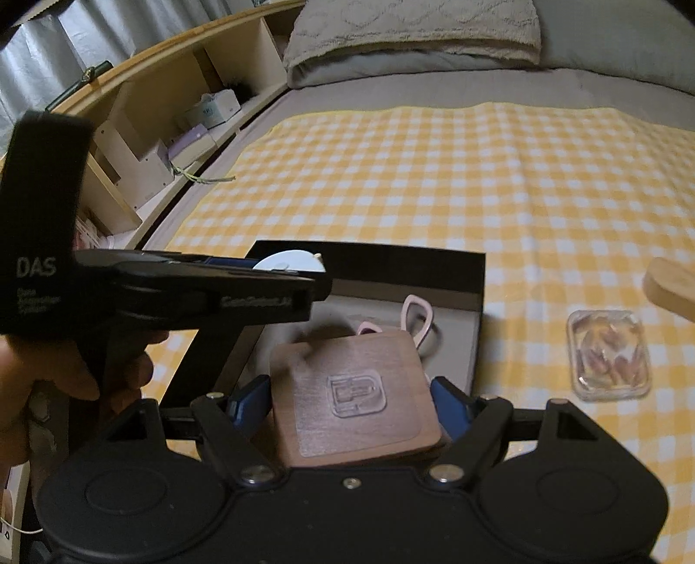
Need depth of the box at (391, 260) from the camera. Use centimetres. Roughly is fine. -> approx. 25 cm
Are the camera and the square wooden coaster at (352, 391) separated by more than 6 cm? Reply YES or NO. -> YES
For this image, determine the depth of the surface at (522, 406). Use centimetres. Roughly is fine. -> approx. 20 cm
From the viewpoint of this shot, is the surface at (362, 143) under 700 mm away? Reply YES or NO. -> YES
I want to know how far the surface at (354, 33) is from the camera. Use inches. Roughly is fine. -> approx. 25 in
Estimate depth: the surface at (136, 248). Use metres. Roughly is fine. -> approx. 0.48 m
